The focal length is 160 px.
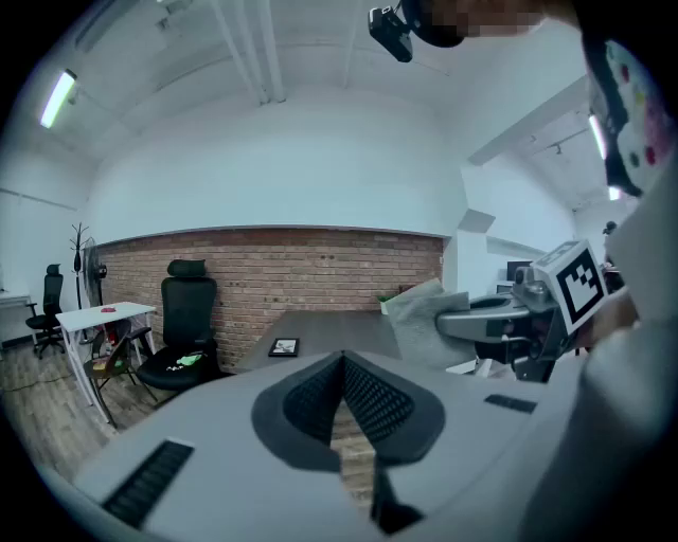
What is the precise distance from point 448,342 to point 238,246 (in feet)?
4.838

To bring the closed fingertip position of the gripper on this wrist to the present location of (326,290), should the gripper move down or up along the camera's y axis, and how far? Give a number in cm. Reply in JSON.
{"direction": "down", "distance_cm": 10.9}

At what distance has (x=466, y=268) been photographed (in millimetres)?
1159

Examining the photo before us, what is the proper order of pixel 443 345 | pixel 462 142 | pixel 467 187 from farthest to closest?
pixel 462 142
pixel 467 187
pixel 443 345

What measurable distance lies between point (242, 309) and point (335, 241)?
38.71 inches

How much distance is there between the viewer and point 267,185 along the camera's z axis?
1.086 m

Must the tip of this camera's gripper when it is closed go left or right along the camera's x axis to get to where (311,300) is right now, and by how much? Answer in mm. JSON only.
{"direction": "left", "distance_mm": 232}

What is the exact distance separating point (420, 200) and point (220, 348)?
221.0 centimetres

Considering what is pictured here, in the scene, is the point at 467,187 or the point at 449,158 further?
the point at 449,158

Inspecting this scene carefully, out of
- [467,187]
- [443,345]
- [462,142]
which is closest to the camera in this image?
[443,345]

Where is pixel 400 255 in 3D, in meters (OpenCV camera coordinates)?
(0.525, -0.128, 1.316)

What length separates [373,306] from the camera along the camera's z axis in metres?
1.306

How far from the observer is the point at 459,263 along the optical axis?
115.5cm

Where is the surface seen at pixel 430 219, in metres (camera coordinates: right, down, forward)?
(0.745, -0.418, 1.176)

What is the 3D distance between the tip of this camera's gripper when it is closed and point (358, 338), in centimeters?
73.8

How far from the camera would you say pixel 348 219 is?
3.712ft

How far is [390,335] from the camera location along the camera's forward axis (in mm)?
808

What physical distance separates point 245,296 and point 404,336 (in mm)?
1364

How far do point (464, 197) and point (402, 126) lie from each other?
88.2 cm

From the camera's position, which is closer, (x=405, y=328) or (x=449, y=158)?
(x=405, y=328)

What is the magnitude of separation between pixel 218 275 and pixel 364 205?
4.455 feet

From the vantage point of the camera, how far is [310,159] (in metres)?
1.103

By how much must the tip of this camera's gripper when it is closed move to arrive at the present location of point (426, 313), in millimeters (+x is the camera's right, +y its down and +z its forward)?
(104, 3, 78)

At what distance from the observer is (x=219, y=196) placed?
41.68 inches

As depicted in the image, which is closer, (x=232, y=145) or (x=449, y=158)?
(x=232, y=145)

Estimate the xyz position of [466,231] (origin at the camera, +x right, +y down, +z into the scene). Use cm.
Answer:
(110.7, -34.3, 116.2)

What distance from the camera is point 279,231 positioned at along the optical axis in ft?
4.073
